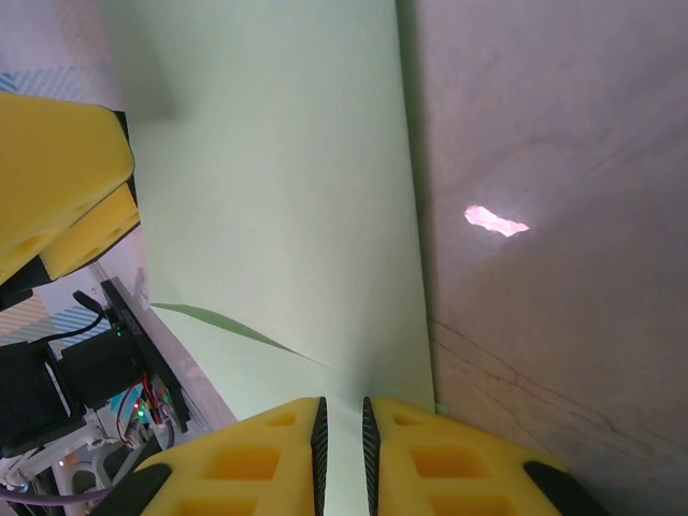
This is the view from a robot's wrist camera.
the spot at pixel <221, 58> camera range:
88 mm
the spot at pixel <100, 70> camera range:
176 mm
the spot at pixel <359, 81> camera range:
61 mm
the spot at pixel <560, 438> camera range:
60 mm
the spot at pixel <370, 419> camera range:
80 mm
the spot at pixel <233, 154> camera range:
98 mm
